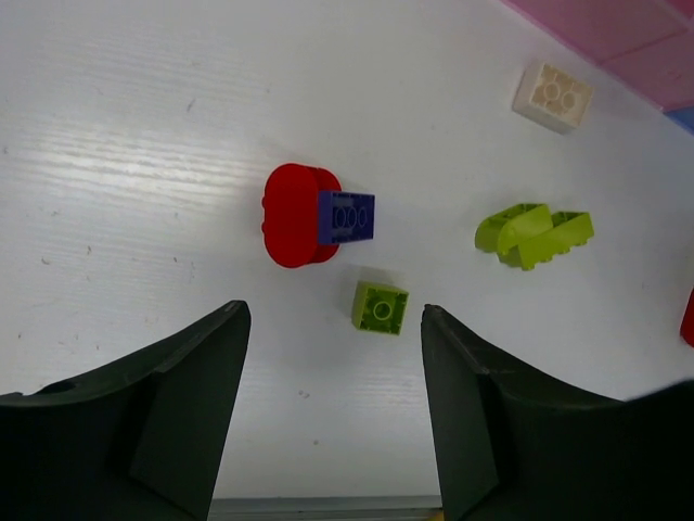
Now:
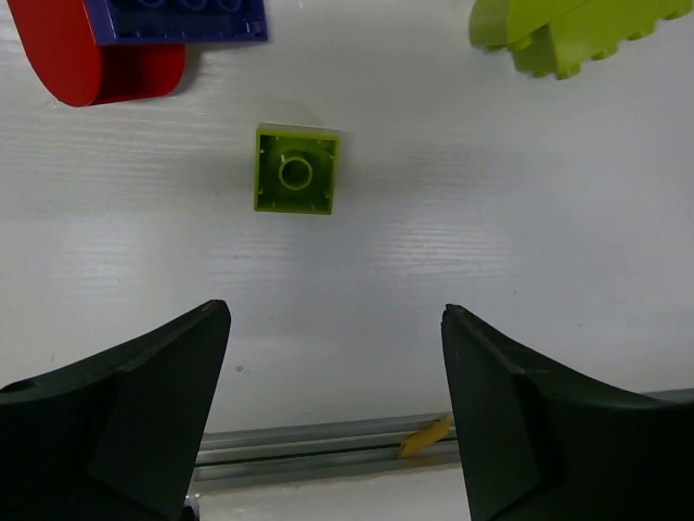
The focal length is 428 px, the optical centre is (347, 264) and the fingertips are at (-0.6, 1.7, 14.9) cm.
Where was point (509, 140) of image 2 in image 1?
[496, 301]
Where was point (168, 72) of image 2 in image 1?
[330, 253]
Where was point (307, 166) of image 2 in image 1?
[389, 307]
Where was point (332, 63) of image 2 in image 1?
[403, 252]
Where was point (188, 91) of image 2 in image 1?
[327, 261]
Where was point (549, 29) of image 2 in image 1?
[518, 247]
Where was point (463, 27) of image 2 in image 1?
[472, 238]
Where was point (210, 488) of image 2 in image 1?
out of view
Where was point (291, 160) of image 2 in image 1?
[381, 302]
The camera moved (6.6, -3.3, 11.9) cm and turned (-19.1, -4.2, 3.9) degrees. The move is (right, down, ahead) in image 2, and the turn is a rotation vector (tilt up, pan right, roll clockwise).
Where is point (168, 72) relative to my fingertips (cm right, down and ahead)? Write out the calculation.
Match in image 1: (330, 253)
Lens distortion: small
Without the rotation = (330, 253) rotated by (19.1, 4.2, -3.9) degrees = (356, 104)
Parallax in x = 356 - 168 = 188 px
Pixels from centre = 356 - 347 = 9 px
Depth = (focal length * move right - pixels from centre * move ahead) / parallax = (428 * 6.6 - 9 * 11.9) / 188 = (2824.8 - 107.1) / 188 = 2717.7 / 188 = 14.5 cm
Right of the camera: about -6.1 cm
Down from the camera: about -6.6 cm
Offset = (right, down, depth) - fingertips = (-6.1, -6.6, 14.5) - (-0.6, 1.7, 14.9) = (-5.5, -8.3, -0.4) cm
If I closed now, would that point be between the fingertips? no
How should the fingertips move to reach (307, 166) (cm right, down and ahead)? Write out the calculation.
Match in image 1: (389, 307)
Lens distortion: small
Without the rotation = (389, 307) rotated by (19.1, 4.2, -3.9) degrees = (421, 158)
Parallax in x = 421 - 307 = 114 px
Pixels from centre = 421 - 347 = 74 px
Depth = (focal length * move right - pixels from centre * move ahead) / parallax = (428 * 6.6 - 74 * 11.9) / 114 = (2824.8 - 880.6) / 114 = 1944.2 / 114 = 17.1 cm
Right of the camera = (x - centre x) * depth / focal length = (307 - 347) * 17.1 / 428 = -1.6 cm
Down from the camera = (y - centre y) * depth / focal length = (166 - 264) * 17.1 / 428 = -3.9 cm
Offset = (right, down, depth) - fingertips = (-1.6, -3.9, 17.1) - (-0.6, 1.7, 14.9) = (-1.0, -5.6, 2.2) cm
If I closed now, would that point be between the fingertips? no
